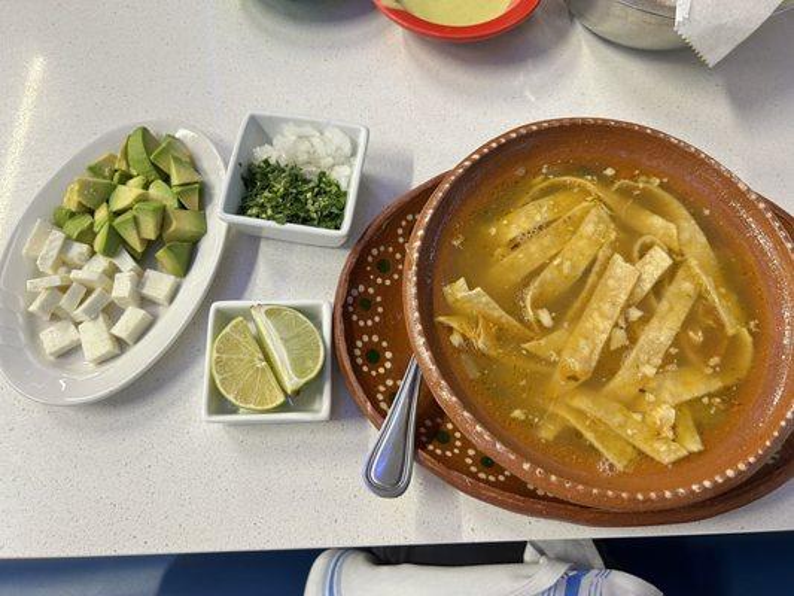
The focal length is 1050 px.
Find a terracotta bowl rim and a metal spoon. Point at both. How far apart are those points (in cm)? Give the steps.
Terracotta bowl rim: at (495, 443), depth ≈ 51.0 cm
Metal spoon: at (395, 441), depth ≈ 54.8 cm
Offset across the image ≈ 4.9 cm
Depth offset = 54.8 - 51.0 = 3.8 cm
Total distance = √(offset across the image² + depth offset²) = √(4.9² + 3.8²) = 6.2 cm
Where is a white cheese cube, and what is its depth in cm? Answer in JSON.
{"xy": [97, 340], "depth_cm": 60.4}
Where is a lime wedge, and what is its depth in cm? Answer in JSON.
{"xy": [243, 370], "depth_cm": 57.6}
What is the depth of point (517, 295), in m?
0.555
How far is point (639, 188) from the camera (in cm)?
57.6
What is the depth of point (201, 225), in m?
0.633
